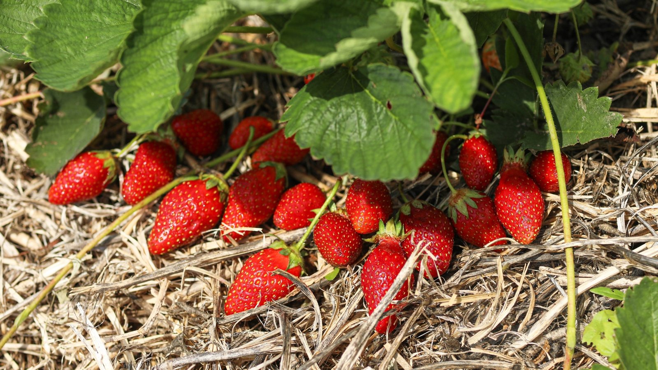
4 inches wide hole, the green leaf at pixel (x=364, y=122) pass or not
Yep.
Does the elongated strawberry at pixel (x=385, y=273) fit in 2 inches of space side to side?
Yep.
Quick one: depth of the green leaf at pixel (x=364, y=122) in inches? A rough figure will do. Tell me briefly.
Roughly 9 inches from the viewpoint.
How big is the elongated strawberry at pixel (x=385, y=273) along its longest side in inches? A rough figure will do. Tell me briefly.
Somewhere around 2 inches.
